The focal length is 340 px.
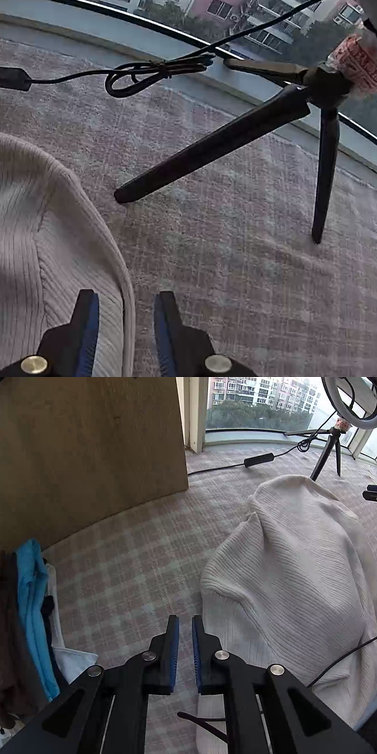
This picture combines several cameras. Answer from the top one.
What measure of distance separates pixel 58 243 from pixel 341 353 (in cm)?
29.5

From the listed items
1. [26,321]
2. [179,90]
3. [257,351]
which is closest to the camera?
[26,321]

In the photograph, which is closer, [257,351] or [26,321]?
[26,321]

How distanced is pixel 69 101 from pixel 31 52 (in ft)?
0.239

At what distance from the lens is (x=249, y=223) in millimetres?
316

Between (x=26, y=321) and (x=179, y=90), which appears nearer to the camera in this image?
(x=26, y=321)

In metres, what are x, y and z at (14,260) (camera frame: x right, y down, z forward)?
(-0.115, 0.047, 0.202)

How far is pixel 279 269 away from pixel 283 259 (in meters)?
0.012

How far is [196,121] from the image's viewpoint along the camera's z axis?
34.6 centimetres

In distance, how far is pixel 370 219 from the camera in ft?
1.364

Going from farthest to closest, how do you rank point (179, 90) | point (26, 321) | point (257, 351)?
point (179, 90), point (257, 351), point (26, 321)

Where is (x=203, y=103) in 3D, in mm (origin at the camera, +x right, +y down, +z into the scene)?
(18, -92, 362)

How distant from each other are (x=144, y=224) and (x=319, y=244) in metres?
0.198

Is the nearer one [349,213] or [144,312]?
[144,312]

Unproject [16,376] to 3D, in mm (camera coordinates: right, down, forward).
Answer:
(-39, 45, 64)

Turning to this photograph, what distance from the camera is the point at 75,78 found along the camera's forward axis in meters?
0.303

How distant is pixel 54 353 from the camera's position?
0.245ft

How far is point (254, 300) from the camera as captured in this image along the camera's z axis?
11.07 inches

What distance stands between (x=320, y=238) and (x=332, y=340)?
106mm

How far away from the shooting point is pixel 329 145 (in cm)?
25.1

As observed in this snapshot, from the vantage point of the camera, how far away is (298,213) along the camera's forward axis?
353 mm

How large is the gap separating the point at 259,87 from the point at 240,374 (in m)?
0.361

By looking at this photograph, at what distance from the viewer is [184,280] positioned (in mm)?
262
